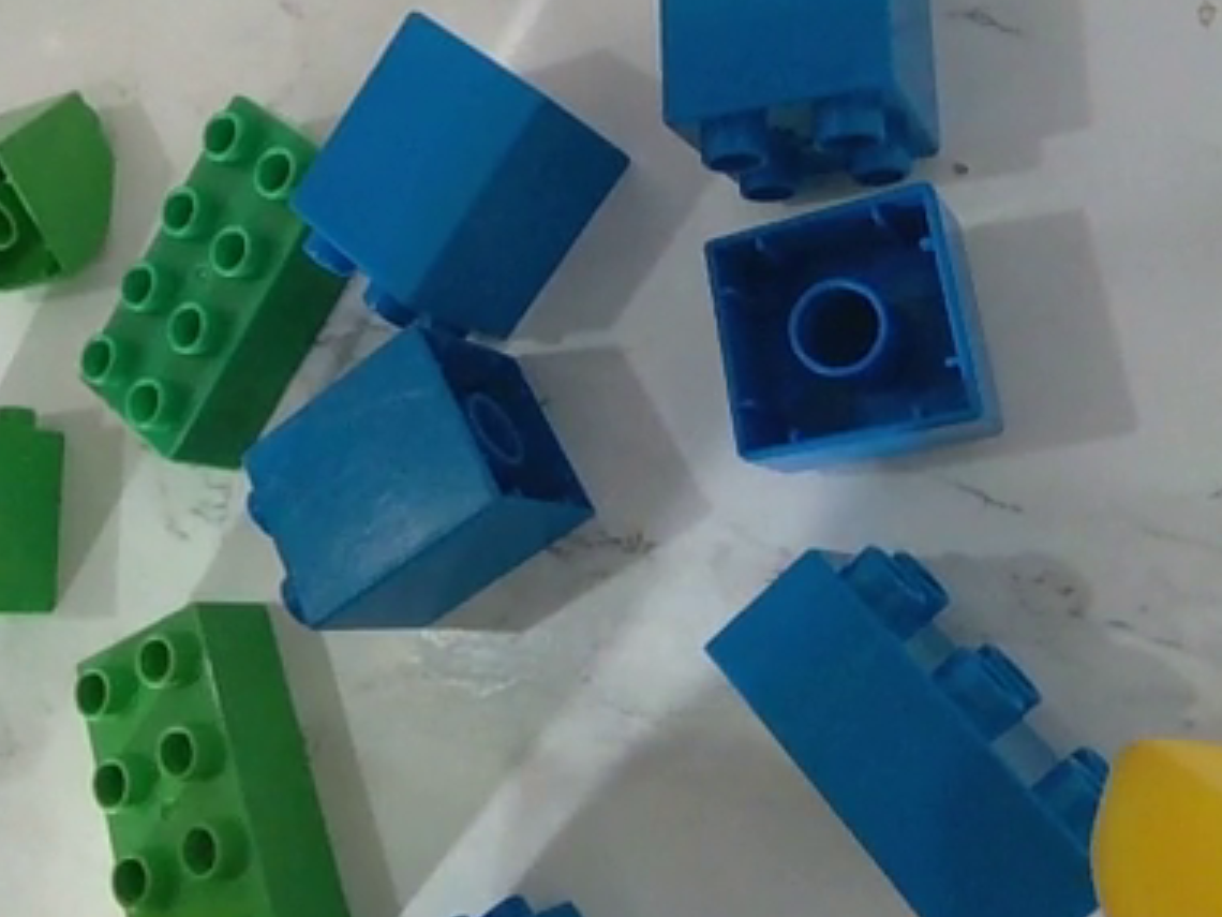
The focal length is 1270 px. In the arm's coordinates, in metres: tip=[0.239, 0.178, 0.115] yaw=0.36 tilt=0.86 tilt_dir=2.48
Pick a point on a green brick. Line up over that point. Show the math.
Green brick: at (223, 857)
Going straight down, the gripper lands at: (787, 752)
Gap right in the picture ≈ -0.095 m
Gap up in the picture ≈ -0.021 m
Picture right, in the arm's axes = (cos(yaw), sin(yaw)) = (cos(0.36), sin(0.36)) = (0.936, 0.352)
Picture up, in the arm's axes = (-sin(yaw), cos(yaw)) = (-0.352, 0.936)
Move = gap right * picture right + gap up * picture up = -0.095 * (0.936, 0.352) + (-0.021) * (-0.352, 0.936) = (-0.082, -0.053) m
New position = tip + move = (0.239, 0.178) + (-0.082, -0.053) = (0.157, 0.125) m
Distance to move = sqrt((-0.082)^2 + (-0.053)^2) = 0.098 m
Already lined up (within 0.02 m)? 0.098 >= 0.02, so no
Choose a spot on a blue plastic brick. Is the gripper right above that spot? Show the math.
Blue plastic brick: at (908, 728)
Going straight down, the gripper lands at: (787, 752)
Gap right in the picture ≈ 0.015 m
Gap up in the picture ≈ 0.002 m
Picture right, in the arm's axes = (cos(yaw), sin(yaw)) = (cos(0.36), sin(0.36)) = (0.936, 0.352)
Picture up, in the arm's axes = (-sin(yaw), cos(yaw)) = (-0.352, 0.936)
Move = gap right * picture right + gap up * picture up = 0.015 * (0.936, 0.352) + 0.002 * (-0.352, 0.936) = (0.013, 0.007) m
New position = tip + move = (0.239, 0.178) + (0.013, 0.007) = (0.252, 0.185) m
Distance to move = sqrt(0.013^2 + 0.007^2) = 0.015 m
Lined up (within 0.02 m)? 0.015 < 0.02, so yes
